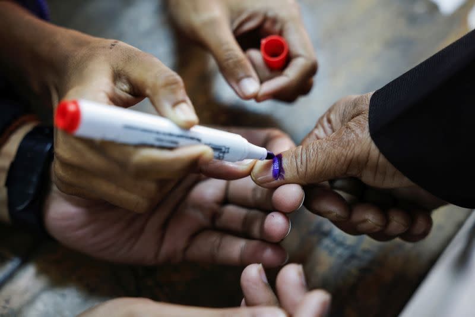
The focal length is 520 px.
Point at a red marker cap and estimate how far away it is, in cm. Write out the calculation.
Position in the image: (274, 52)
Edge pixels: (271, 35), (278, 69)
Size in the image = √((278 − 271)² + (69 − 35)²) = 35 px
True size ≈ 2.5 cm
Depth = focal length × true size ÷ size in the image = 520 × 2.5 ÷ 35 = 37.1 cm
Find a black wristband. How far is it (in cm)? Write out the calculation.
Position in the image: (31, 179)
Edge pixels: (24, 227), (38, 126)
Size in the image = √((38 − 24)² + (227 − 126)²) = 102 px
True size ≈ 6.4 cm
Depth = focal length × true size ÷ size in the image = 520 × 6.4 ÷ 102 = 32.6 cm
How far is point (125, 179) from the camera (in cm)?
25.9
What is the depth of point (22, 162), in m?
0.322
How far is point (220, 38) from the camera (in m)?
0.352
